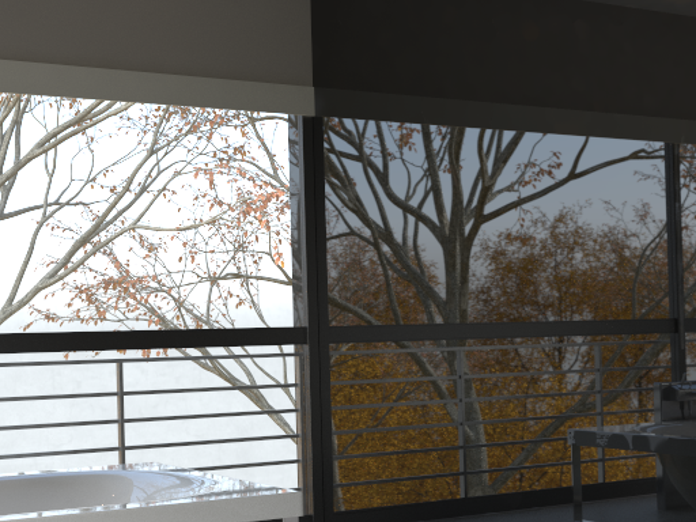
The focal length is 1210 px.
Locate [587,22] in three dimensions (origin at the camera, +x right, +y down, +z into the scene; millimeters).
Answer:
(892, -887, 4593)

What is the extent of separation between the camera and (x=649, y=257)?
14.1ft

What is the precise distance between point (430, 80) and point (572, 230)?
1.17 m

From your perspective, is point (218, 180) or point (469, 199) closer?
point (469, 199)

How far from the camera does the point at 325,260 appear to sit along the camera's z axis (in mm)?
6233

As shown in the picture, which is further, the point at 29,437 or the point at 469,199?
the point at 29,437

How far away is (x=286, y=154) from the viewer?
870 cm

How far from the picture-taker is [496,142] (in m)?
5.04

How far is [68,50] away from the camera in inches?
223

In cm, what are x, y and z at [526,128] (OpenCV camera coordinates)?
(71, -53, 489)

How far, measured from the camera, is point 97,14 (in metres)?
5.77

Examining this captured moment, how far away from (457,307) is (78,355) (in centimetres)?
286

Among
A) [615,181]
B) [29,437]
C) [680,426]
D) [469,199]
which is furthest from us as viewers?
[29,437]

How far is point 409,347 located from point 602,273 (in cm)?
130

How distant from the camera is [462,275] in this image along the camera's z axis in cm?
523

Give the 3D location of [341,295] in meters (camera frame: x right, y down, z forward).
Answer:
(-0.03, 0.18, 6.09)

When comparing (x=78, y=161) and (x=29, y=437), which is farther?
(x=78, y=161)

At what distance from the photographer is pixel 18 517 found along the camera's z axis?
3.57 m

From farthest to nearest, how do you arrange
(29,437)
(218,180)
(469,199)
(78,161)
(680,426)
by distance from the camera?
(218,180), (78,161), (29,437), (469,199), (680,426)

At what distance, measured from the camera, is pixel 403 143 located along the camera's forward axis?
5.64m

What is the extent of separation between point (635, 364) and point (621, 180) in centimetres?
67

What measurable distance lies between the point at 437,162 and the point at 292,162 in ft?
18.7

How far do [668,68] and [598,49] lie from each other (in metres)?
0.36
